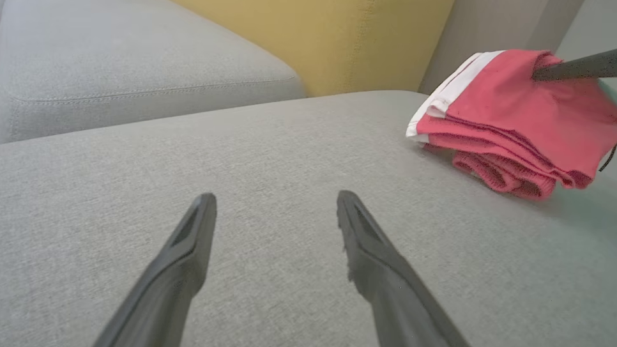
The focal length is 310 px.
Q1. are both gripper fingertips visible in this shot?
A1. Yes, both are visible.

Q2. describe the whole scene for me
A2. A wrist or gripper camera looks across a grey upholstered surface, with two dark gripper fingers in the foreground. A folded red cloth with a white edge is at the right, with a dark bar-like object touching it. Behind are a light grey cushion and a yellow cushion or backrest.

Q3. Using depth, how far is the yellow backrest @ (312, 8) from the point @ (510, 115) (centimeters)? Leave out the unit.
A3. 51.7

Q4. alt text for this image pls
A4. Gripper view of folded fabric on a grey sofa

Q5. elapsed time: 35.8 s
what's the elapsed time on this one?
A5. The elapsed time is 35.8 s.

